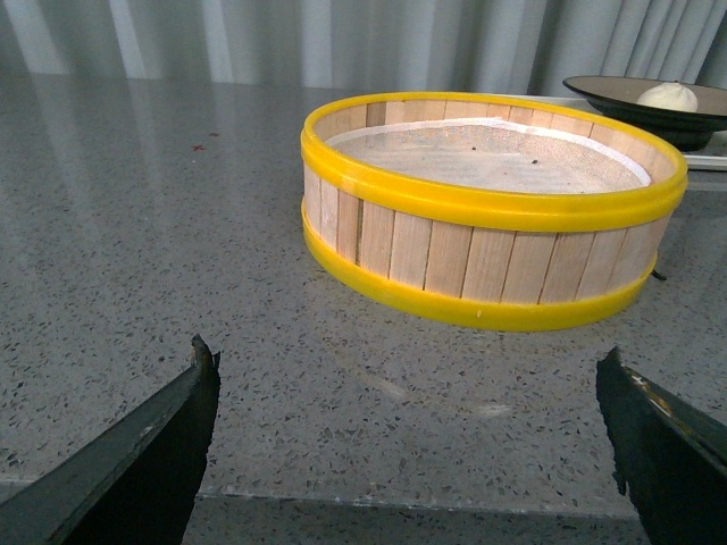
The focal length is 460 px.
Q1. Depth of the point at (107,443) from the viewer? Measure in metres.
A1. Around 0.071 metres.

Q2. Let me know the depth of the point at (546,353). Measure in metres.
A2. Around 0.201 metres.

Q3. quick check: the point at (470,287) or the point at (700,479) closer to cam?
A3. The point at (700,479).

